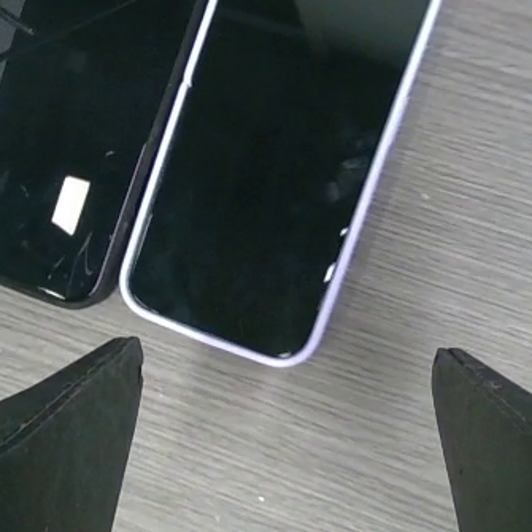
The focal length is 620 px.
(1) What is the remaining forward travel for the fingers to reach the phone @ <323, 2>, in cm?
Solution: Roughly 12.5 centimeters ahead of the tips.
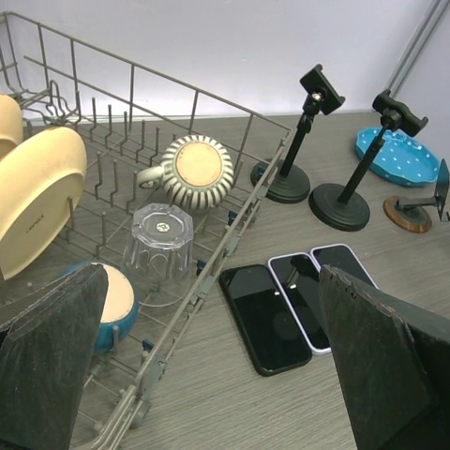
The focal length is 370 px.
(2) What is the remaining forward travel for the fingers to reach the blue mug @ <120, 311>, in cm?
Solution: Roughly 6.9 centimeters ahead of the tips.
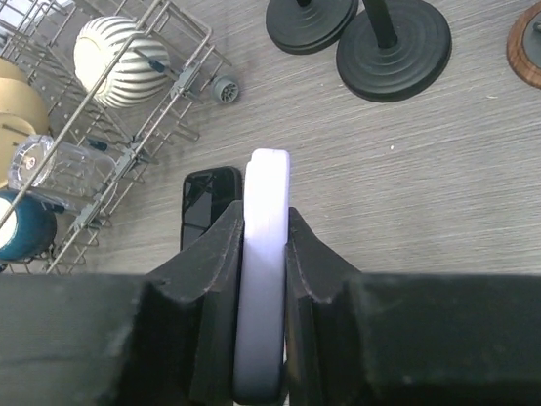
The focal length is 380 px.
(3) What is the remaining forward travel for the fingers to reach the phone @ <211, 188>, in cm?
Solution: Roughly 18.0 centimeters ahead of the tips.
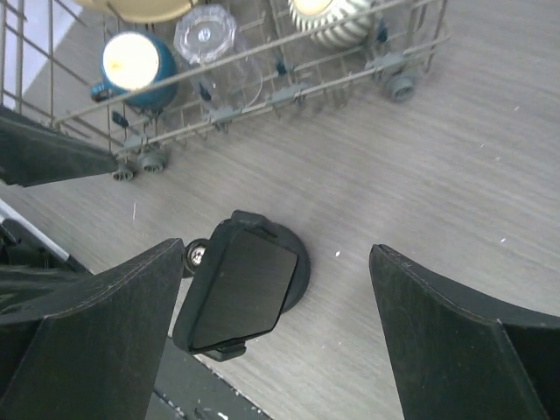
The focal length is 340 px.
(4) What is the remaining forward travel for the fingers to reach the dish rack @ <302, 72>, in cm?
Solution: Roughly 34.0 centimeters ahead of the tips.
